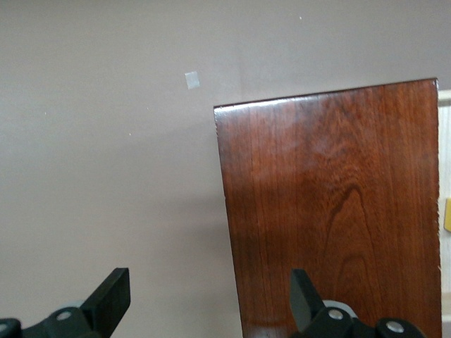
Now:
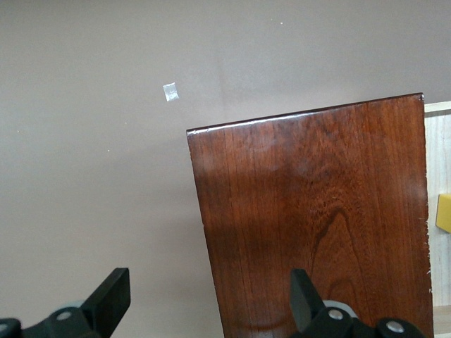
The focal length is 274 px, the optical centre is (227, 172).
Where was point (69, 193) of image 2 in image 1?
[90, 174]
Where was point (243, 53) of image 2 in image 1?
[263, 46]
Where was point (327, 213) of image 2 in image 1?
[342, 189]
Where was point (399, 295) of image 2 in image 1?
[409, 272]
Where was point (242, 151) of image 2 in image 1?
[265, 128]
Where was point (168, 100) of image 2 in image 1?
[190, 88]
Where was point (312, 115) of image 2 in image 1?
[332, 95]
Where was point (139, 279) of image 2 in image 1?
[152, 261]
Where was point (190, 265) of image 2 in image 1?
[203, 248]
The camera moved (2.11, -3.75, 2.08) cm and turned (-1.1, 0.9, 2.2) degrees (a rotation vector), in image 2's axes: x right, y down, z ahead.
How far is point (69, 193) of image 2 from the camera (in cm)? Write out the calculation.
Same point in image 1: (90, 174)
Lens distortion: small
Without the rotation = (90, 174) rotated by (1.1, -0.9, -2.2) degrees = (85, 174)
Shift in y = 174 - 193 = -19 px
Pixels from centre = 174 - 172 = 2 px
Depth = (focal length * move down - pixels from centre * move ahead) / shift = (274 * (-3.75) - 2 * 2.08) / (-19) = (-1027.5 - 4.16) / (-19) = -1031.66 / (-19) = 54.3 cm
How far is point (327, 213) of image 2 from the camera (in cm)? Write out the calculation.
Same point in image 1: (342, 189)
Lens distortion: small
Without the rotation = (342, 189) rotated by (1.1, -0.9, -2.2) degrees = (337, 179)
Shift in y = 179 - 213 = -34 px
Pixels from centre = 179 - 172 = 7 px
Depth = (focal length * move down - pixels from centre * move ahead) / shift = (274 * (-3.75) - 7 * 2.08) / (-34) = (-1027.5 - 14.56) / (-34) = -1042.06 / (-34) = 30.6 cm
